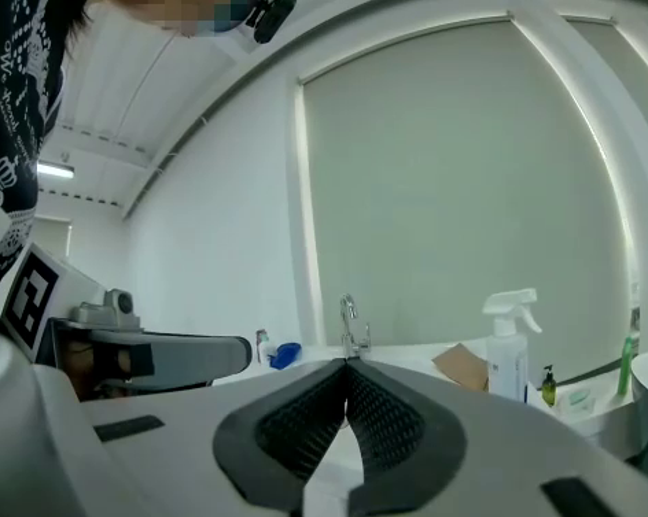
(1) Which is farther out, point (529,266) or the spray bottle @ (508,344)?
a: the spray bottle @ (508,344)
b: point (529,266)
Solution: b
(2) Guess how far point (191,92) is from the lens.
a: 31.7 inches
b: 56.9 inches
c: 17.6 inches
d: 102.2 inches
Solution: b
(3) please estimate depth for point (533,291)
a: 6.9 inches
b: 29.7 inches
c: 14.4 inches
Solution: a
